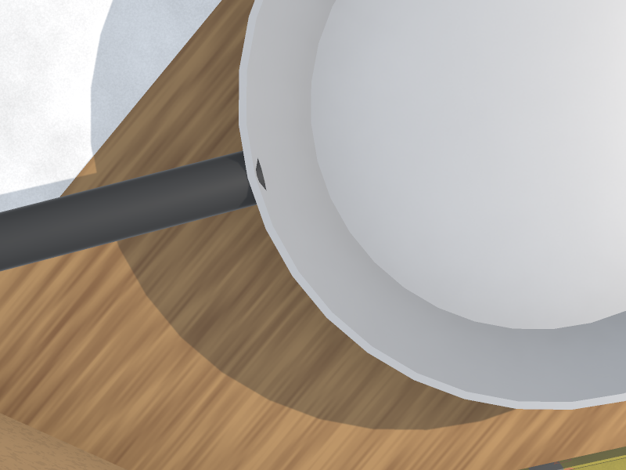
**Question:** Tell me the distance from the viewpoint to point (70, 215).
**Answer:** ~58.2 cm

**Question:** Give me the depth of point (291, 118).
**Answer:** ~61.9 cm

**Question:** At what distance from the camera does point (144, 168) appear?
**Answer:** ~63.8 cm

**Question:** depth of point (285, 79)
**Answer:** ~61.4 cm

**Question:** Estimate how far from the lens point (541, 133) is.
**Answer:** ~63.0 cm

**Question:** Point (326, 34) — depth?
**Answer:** ~63.0 cm

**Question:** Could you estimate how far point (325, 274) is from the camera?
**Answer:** ~60.5 cm

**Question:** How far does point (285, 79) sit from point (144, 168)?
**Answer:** ~7.3 cm

